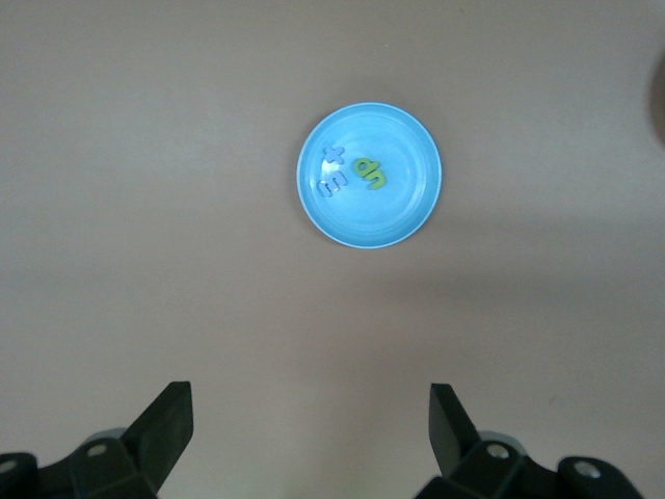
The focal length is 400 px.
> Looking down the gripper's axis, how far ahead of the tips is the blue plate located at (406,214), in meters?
0.426 meters.
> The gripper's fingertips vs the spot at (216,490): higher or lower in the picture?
Higher.
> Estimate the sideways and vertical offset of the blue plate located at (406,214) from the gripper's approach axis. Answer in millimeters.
Right by 112 millimeters and up by 82 millimeters.
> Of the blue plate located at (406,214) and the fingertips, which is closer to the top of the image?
The blue plate located at (406,214).
